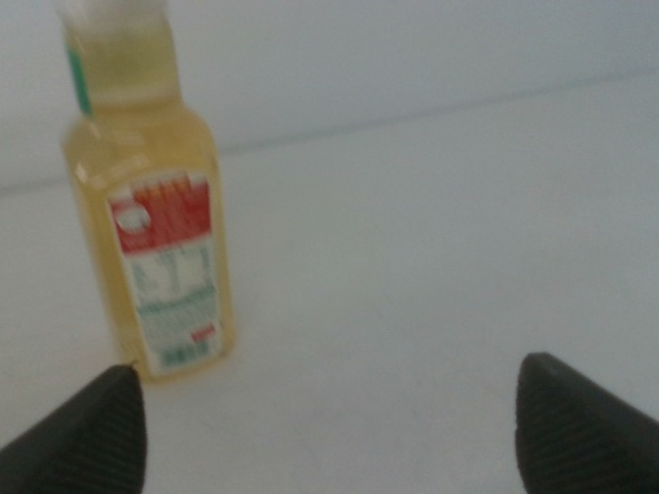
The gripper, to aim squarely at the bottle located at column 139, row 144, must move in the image up.
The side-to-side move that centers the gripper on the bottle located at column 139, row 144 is 7cm to the left.
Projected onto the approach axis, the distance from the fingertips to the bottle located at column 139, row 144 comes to 14cm.
